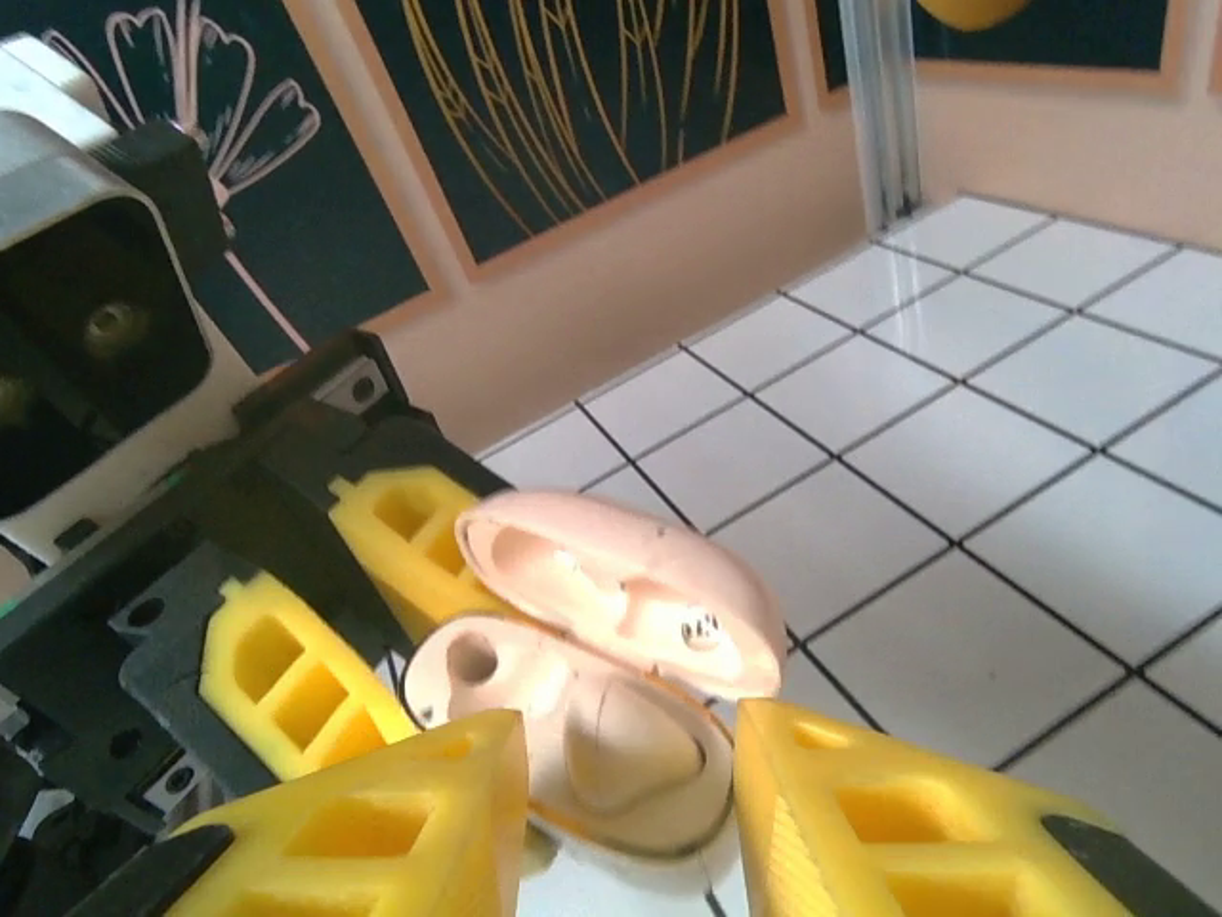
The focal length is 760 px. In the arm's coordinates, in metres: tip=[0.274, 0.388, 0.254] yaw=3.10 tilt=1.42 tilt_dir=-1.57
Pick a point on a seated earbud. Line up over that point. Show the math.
Seated earbud: pixel (640, 736)
Where the gripper would land: (655, 802)
Offset right in the image ≈ 0.000 m
Offset up in the image ≈ 0.006 m
Image right, in the arm's axes = (cos(yaw), sin(yaw)) = (cos(3.10), sin(3.10)) = (-0.999, 0.042)
Image up, in the arm's axes = (-sin(yaw), cos(yaw)) = (-0.042, -0.999)
Move = offset right × image right + offset up × image up = 0.000 × (-0.999, 0.042) + 0.006 × (-0.042, -0.999) = (0.000, -0.006) m
Target = tip + move = (0.274, 0.388) + (0.000, -0.006) = (0.274, 0.382) m
Distance to move = √(0.000² + (-0.006)²) = 0.006 m
Lined up before the move (within 0.02 m)? 0.006 < 0.02, so yes
